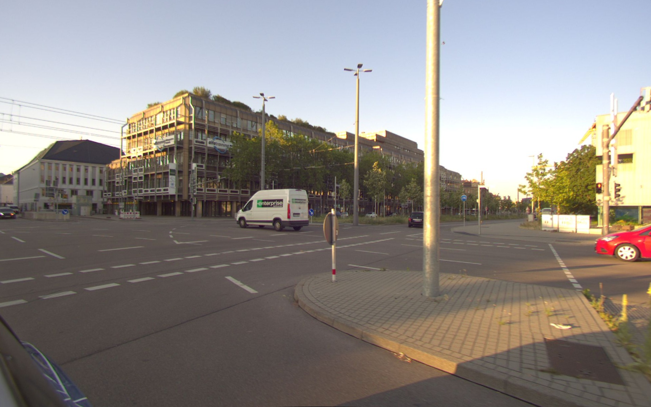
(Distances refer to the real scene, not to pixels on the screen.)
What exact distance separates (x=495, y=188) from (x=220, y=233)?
19216 millimetres

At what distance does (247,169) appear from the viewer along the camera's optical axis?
190 feet

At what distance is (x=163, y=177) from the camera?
2392 inches

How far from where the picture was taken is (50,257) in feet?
32.9

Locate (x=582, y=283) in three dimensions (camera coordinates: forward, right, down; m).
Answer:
(7.66, 5.94, 1.77)

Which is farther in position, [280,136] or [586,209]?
[586,209]

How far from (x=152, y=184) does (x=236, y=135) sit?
20.9 metres

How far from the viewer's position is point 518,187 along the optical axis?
119ft

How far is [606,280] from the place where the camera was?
789 cm

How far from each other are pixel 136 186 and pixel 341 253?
6948 centimetres

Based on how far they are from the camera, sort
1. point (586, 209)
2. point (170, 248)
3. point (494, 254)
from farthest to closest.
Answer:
point (586, 209), point (494, 254), point (170, 248)

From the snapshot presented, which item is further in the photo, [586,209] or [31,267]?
[586,209]

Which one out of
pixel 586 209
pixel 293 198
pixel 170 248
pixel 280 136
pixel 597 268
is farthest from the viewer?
pixel 586 209

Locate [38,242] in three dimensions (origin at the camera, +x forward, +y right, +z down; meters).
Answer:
(13.75, -11.44, 1.59)

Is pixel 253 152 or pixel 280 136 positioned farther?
pixel 280 136

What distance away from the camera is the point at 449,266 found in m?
9.90

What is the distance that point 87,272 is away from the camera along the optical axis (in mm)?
7887

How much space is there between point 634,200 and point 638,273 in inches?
1614

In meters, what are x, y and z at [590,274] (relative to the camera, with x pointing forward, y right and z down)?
(8.78, 6.99, 1.83)

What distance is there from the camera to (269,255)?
11.3m

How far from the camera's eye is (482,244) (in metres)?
18.3

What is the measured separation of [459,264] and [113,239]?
14775 mm

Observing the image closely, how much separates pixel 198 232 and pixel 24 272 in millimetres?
13561
